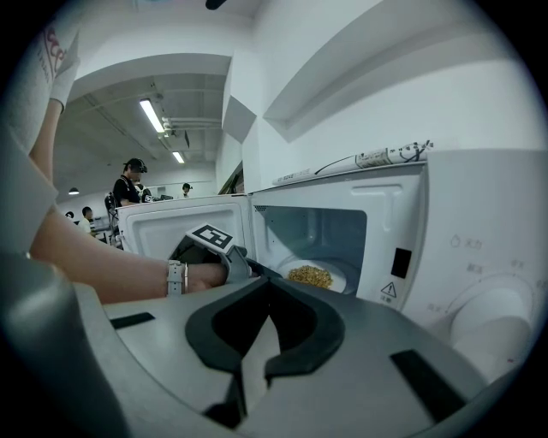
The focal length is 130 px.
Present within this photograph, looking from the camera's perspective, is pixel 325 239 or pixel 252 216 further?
pixel 325 239

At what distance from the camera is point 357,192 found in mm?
96

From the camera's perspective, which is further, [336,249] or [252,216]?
[336,249]

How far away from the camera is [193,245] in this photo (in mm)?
165

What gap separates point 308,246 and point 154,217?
474 mm

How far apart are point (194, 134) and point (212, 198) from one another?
13.475ft

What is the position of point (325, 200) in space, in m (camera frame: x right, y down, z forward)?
(0.055, -0.017, 0.129)

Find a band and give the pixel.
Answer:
(175, 278)

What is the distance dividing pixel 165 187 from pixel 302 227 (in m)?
5.69

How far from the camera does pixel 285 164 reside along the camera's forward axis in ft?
2.35

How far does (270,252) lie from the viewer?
381 mm

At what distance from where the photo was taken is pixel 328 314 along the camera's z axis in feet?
0.19

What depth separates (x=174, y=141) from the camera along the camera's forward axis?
2.91m

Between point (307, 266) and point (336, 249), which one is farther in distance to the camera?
point (336, 249)

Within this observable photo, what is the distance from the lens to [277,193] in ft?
0.71

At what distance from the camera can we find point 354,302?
64mm

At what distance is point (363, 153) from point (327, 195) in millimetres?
52

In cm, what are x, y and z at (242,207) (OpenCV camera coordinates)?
(-7.9, -2.4, 33.4)
